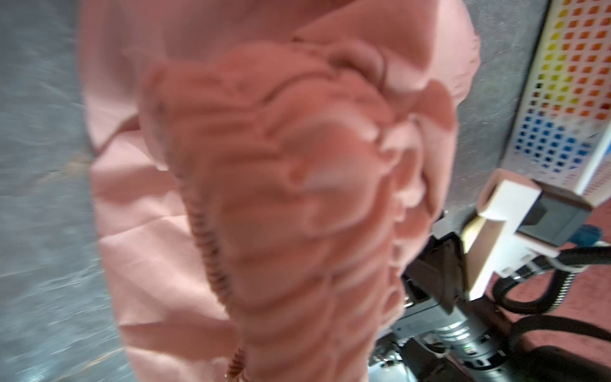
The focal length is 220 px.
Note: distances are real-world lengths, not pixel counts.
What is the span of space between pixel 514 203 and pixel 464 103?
181mm

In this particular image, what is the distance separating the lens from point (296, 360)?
0.06 m

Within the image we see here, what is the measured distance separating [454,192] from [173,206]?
1.283ft

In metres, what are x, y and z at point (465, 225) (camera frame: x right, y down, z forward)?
(0.306, 0.061, 0.419)

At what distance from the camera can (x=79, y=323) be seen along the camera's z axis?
17.8cm

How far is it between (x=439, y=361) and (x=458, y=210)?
0.27 meters

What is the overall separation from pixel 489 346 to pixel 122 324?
0.31 metres

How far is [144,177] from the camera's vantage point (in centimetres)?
15.5

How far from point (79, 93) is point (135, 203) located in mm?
71

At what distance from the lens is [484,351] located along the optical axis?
0.571 ft

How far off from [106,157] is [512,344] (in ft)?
1.06

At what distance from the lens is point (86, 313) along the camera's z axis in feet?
0.58

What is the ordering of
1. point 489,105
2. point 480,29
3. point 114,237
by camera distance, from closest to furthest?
point 114,237
point 480,29
point 489,105

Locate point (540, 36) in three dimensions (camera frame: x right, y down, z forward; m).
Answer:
(0.307, -0.188, 0.286)

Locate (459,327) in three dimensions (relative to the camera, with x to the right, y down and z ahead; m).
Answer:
(0.119, 0.099, 0.170)

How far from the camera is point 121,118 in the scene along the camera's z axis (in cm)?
13.7

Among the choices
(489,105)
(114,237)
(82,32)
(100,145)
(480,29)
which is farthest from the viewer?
(489,105)

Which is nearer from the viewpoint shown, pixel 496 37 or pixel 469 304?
pixel 469 304

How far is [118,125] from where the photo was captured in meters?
0.14

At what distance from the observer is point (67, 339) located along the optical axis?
0.18 m

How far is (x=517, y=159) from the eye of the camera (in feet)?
1.12

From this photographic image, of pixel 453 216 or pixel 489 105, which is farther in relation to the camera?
pixel 453 216

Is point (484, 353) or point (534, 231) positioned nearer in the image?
point (534, 231)
